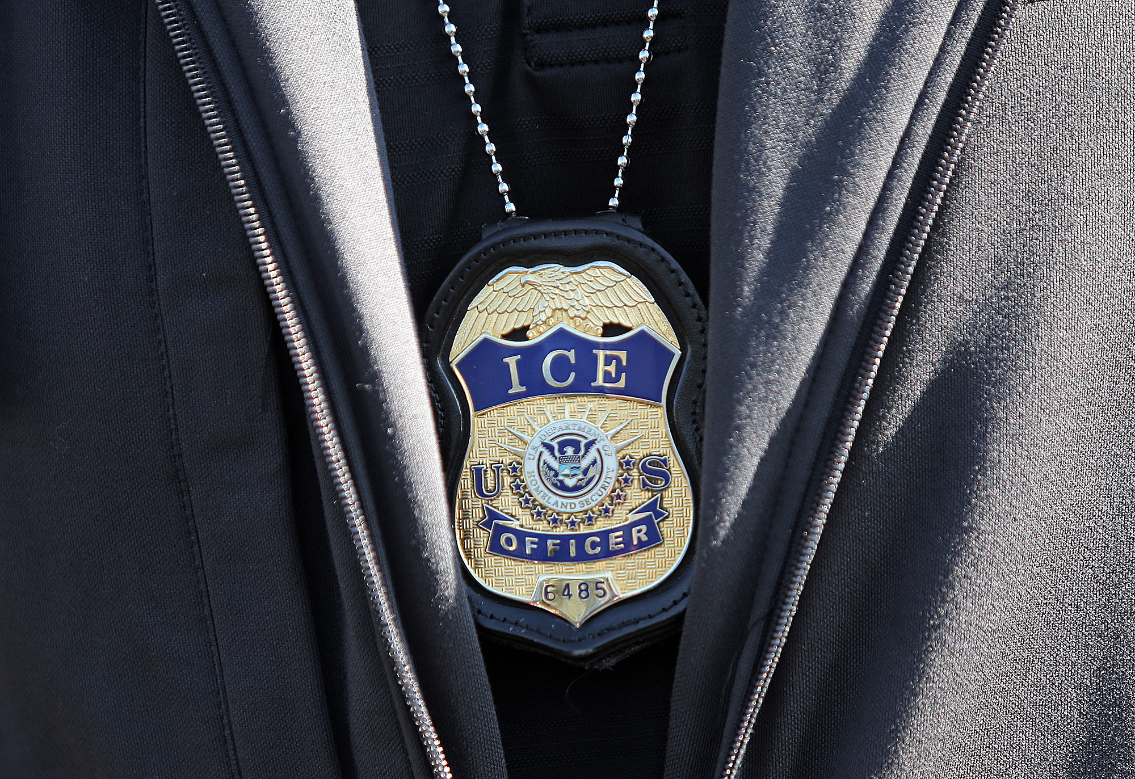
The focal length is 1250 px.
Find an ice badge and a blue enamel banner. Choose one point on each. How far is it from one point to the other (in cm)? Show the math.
Ice badge: at (567, 436), depth: about 24.5 cm
Blue enamel banner: at (566, 366), depth: about 24.6 cm
Offset in the image plane: about 1.4 cm
Depth offset = 24.6 - 24.5 = 0.1 cm
Straight-line distance = sqrt(offset in the image plane^2 + depth offset^2) = sqrt(1.4^2 + 0.1^2) = 1.4 cm
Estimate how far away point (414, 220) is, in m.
0.252
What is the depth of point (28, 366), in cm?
23.7
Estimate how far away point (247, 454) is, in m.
0.232
